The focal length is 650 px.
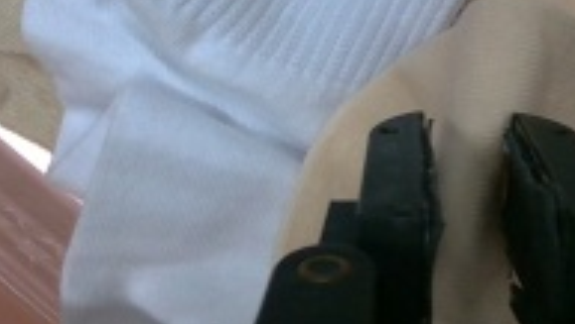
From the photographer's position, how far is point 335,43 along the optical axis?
0.459 feet

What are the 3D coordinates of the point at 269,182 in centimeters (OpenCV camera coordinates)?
(-0.3, 0.4, 14.6)

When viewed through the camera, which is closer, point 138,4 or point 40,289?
point 138,4

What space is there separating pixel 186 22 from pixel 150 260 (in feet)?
0.181

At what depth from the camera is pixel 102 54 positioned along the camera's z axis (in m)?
0.145

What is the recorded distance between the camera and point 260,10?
0.137m

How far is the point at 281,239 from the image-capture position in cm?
14.7

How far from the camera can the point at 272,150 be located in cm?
14.6

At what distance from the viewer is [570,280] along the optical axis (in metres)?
0.068

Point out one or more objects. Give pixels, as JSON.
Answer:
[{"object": "beige sock", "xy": [525, 69]}]

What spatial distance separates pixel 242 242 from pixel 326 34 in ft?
0.166

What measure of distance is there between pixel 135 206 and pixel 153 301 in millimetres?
25

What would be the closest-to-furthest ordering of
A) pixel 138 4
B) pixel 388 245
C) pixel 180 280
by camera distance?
pixel 388 245
pixel 138 4
pixel 180 280

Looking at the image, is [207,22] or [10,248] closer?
[207,22]

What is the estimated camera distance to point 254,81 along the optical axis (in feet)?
0.454

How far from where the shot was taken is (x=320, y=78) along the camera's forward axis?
0.140m

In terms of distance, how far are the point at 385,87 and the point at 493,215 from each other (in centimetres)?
4.7

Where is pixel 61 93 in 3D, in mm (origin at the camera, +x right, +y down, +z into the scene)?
(-50, -16, 159)
